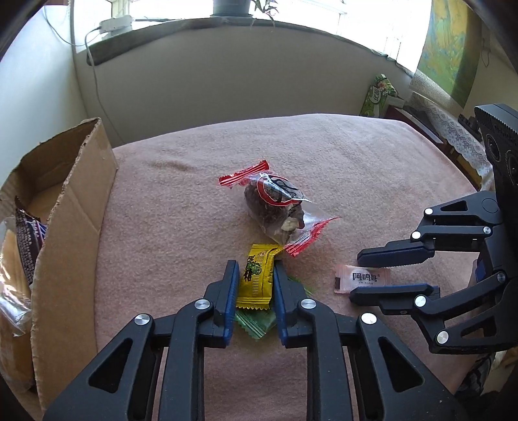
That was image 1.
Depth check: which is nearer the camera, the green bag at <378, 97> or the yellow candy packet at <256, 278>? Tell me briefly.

It's the yellow candy packet.

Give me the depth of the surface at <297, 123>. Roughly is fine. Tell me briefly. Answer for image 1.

26cm or so.

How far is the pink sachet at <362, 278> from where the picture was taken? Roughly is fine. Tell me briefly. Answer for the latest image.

About 12cm.

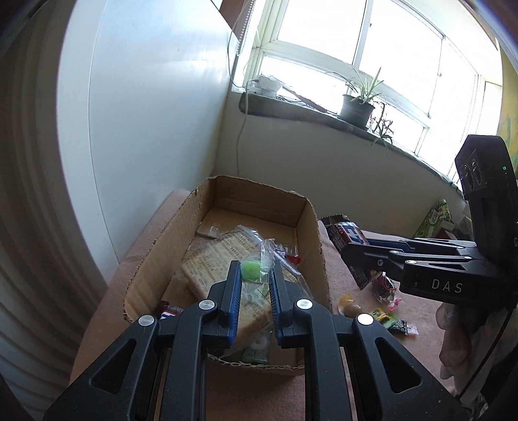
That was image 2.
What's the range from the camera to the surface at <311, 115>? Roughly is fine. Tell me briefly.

Somewhere near 64cm.

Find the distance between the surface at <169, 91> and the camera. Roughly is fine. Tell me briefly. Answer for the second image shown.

Approximately 23cm.

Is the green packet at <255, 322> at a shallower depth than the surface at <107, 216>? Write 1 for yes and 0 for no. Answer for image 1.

1

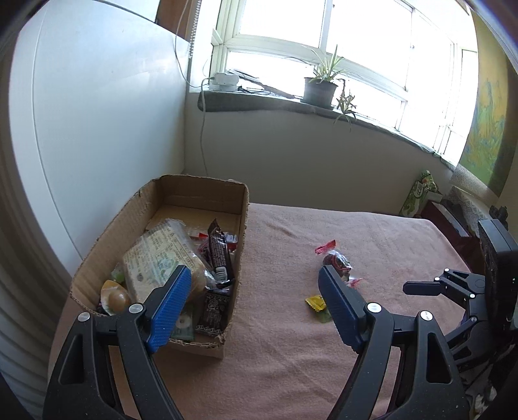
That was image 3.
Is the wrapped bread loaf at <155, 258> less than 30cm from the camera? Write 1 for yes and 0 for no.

1

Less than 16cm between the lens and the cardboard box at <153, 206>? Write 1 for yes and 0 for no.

0

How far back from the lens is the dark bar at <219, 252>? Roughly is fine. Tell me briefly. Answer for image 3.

21cm, roughly.

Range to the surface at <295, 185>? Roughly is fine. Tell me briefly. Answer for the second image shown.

It's roughly 78cm from the lens.

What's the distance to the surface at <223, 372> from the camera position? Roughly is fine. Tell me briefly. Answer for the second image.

About 14cm.

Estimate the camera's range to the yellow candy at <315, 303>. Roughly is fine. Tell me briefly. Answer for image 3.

23cm from the camera.

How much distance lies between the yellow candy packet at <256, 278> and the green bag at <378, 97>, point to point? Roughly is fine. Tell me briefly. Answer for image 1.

The distance is about 101cm.

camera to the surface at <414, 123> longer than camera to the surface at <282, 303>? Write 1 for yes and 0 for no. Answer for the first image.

1

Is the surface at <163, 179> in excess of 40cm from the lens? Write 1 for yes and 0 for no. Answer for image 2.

0

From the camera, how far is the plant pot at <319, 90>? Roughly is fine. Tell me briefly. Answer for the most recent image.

Somewhere near 63cm.

